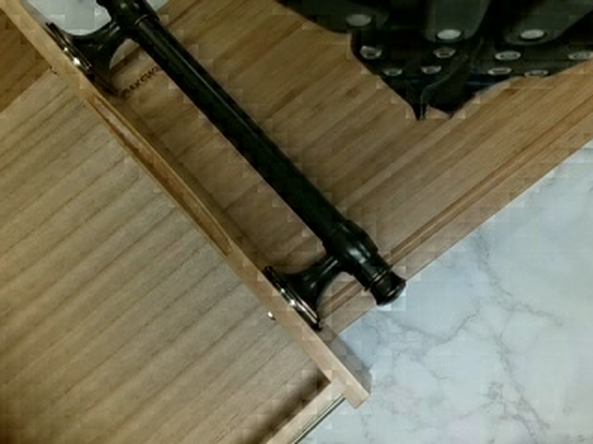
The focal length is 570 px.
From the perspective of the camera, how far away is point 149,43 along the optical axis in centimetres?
40.6

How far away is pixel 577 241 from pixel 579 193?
36mm

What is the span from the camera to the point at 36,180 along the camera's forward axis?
458 millimetres

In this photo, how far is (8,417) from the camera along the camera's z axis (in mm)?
440

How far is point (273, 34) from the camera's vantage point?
44.5cm

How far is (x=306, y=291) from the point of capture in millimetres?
348

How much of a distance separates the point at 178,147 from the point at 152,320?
0.443ft

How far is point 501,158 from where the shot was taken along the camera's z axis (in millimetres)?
413

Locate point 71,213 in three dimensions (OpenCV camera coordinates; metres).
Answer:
(-0.174, -0.007, 0.452)

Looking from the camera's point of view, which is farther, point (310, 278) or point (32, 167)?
point (32, 167)

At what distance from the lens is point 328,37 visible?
43.9 centimetres

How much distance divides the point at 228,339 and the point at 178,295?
0.167ft

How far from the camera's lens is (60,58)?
378 mm

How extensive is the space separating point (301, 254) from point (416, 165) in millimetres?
108

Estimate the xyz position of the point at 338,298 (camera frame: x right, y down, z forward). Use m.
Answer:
(0.031, 0.057, 0.419)

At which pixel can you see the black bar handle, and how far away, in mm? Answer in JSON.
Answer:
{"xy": [260, 158], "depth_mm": 376}

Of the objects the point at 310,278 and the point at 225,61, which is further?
the point at 225,61
